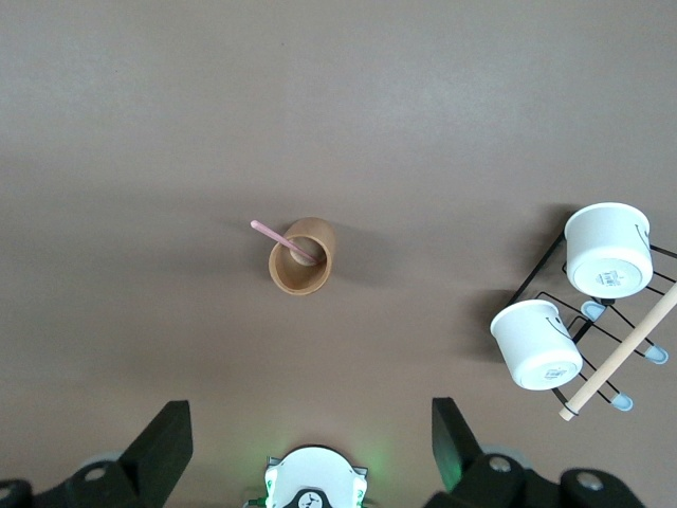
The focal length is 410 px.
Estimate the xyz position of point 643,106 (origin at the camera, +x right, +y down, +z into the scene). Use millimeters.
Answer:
(418, -206, 561)

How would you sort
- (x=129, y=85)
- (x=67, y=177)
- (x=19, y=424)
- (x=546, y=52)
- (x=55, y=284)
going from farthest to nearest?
(x=19, y=424)
(x=55, y=284)
(x=67, y=177)
(x=129, y=85)
(x=546, y=52)

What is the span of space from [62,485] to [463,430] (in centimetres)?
10.9

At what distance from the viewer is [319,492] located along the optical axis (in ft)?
2.165

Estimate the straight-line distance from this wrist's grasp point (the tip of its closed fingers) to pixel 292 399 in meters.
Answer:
0.594

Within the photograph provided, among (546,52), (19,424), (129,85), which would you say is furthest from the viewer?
(19,424)

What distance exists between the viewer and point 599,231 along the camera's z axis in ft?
1.605

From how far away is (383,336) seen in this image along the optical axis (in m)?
0.678

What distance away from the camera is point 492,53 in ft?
1.814

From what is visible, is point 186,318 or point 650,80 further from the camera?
point 186,318

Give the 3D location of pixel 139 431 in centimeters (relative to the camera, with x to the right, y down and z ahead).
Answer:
(-37.7, 32.8, 75.7)

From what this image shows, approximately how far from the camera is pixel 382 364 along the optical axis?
2.272ft

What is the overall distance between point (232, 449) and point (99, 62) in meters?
0.676

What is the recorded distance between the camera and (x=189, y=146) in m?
0.608

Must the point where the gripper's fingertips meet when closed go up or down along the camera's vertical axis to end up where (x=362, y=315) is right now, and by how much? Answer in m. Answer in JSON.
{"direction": "down", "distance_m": 0.038}

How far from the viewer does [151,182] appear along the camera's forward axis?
62.6 cm

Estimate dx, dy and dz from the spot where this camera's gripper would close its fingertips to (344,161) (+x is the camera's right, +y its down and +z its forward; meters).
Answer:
(0.016, -0.199, 0.440)

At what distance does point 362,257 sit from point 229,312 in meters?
0.241

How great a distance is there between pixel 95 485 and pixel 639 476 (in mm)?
926

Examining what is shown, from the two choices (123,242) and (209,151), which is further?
(123,242)

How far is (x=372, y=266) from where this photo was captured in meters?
0.646

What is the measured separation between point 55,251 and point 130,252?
0.128m

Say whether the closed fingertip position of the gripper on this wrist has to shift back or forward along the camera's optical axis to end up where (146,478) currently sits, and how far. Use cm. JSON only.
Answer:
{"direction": "back", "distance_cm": 4.9}

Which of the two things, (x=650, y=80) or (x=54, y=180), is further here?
(x=54, y=180)

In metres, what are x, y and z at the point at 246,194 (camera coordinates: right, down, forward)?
(-0.143, -0.094, 0.624)

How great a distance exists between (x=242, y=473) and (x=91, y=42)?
76.0cm

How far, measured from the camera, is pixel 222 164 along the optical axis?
0.613 metres
